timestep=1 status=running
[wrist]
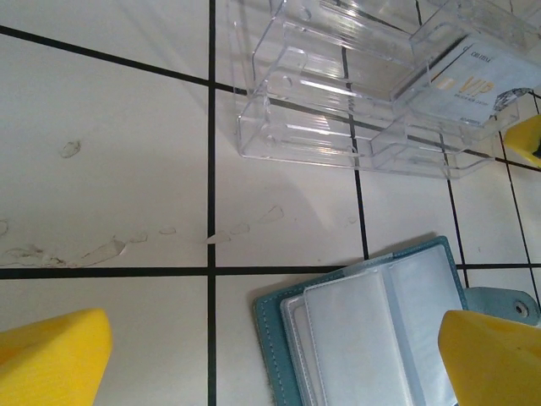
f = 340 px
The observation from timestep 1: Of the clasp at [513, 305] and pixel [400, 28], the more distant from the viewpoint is pixel [400, 28].
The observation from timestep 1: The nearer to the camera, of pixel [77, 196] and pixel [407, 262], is pixel [77, 196].
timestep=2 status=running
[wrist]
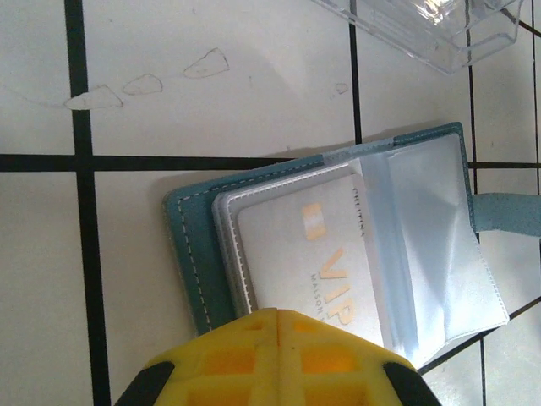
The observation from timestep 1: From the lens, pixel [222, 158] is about 17.4 centimeters away.
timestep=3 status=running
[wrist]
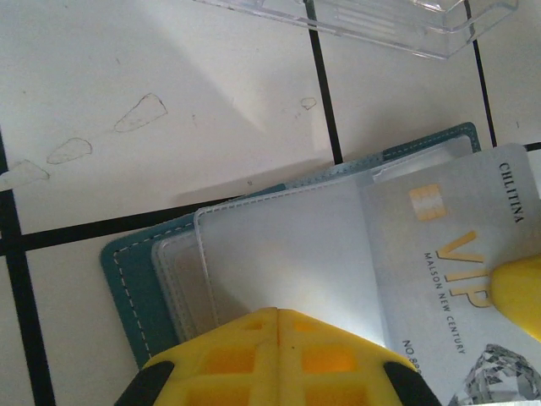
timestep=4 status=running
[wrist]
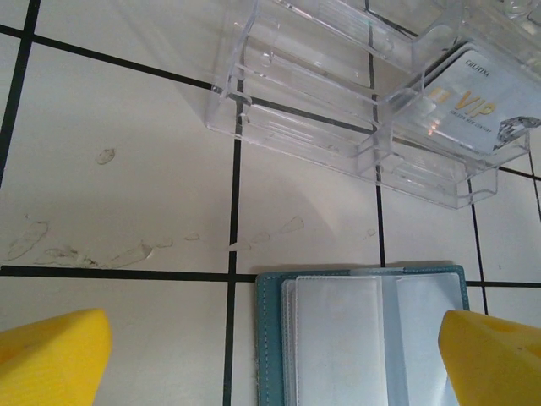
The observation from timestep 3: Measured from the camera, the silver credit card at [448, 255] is 10.2 centimeters away.
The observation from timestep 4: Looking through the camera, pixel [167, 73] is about 17.0 centimeters away.
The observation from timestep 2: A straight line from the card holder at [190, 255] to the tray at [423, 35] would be 15.5 centimeters long.
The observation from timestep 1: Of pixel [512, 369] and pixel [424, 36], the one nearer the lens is pixel [512, 369].
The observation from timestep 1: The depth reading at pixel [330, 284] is 17.7 centimeters.
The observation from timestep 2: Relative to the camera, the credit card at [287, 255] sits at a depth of 10.4 centimeters.
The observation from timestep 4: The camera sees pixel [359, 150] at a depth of 21.9 centimeters.
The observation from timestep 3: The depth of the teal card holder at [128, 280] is 8.6 centimeters.
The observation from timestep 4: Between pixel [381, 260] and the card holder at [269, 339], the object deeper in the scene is pixel [381, 260].
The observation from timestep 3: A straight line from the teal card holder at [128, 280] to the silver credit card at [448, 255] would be 9.3 centimeters long.
